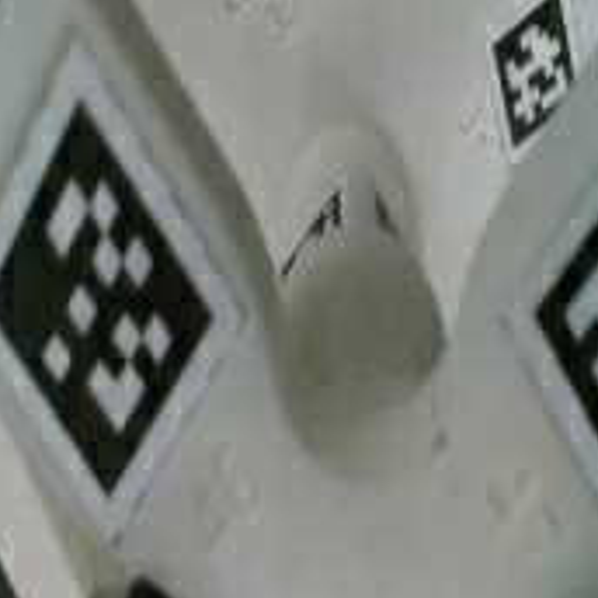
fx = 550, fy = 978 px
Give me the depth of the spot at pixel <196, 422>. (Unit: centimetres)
6.7 centimeters
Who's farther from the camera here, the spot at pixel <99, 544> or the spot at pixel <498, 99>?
the spot at pixel <498, 99>
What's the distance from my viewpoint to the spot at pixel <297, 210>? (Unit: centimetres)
16.4 centimeters
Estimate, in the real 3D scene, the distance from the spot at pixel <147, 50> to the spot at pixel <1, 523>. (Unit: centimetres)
14.9 centimeters
